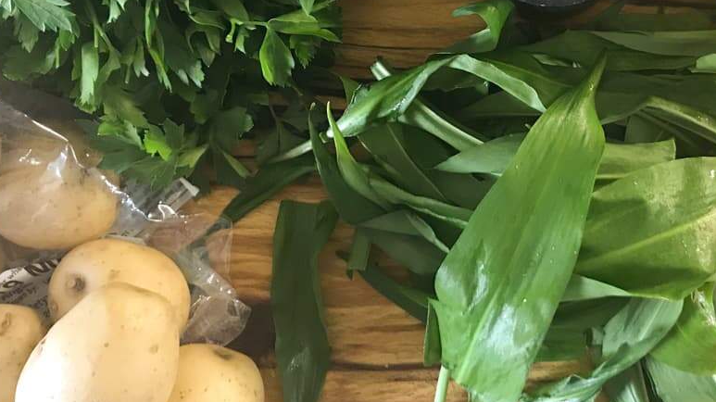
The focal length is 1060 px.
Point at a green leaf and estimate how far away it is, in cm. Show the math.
Location: (521, 255)
Edge pixels: (471, 401), (600, 65)
Apparent size = sqrt((600 - 471)^2 + (401 - 65)^2) = 360 px
True size: about 13.2 cm
Distance = focal length * true size / apparent size = 1060 * 13.2 / 360 = 38.9 cm
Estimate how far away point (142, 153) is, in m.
0.43
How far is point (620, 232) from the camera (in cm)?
39.5
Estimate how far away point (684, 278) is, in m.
0.39
